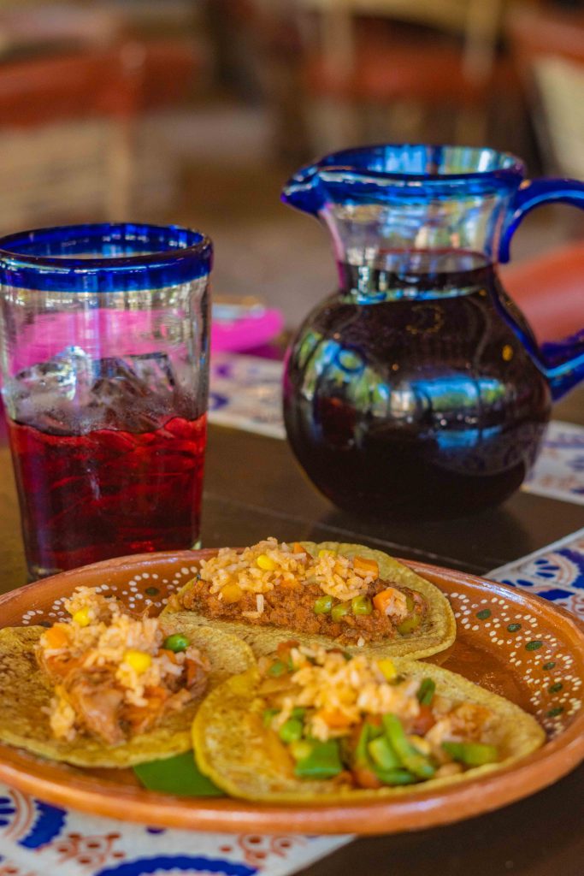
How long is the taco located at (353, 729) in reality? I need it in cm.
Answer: 12.4 cm
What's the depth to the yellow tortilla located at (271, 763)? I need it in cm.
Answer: 65.8 cm
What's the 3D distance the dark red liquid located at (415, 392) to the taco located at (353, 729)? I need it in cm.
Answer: 25.5 cm
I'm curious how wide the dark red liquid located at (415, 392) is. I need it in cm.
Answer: 12.8 cm
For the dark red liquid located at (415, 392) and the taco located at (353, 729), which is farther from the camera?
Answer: The dark red liquid
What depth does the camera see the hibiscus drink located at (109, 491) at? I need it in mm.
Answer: 823 mm
